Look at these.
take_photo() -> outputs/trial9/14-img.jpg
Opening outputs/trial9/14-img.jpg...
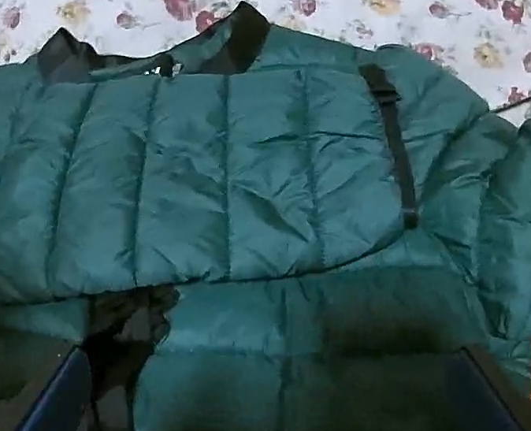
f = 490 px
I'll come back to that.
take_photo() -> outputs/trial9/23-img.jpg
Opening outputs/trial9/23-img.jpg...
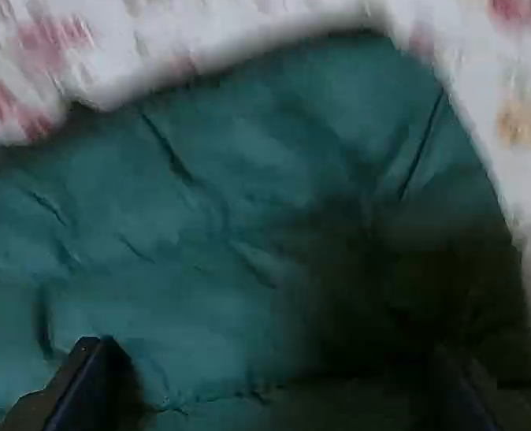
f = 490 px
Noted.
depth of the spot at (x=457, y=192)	10.9 cm
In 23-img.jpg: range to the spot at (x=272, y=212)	11.5 cm
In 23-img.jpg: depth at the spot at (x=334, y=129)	11.6 cm
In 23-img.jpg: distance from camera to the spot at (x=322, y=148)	11.5 cm
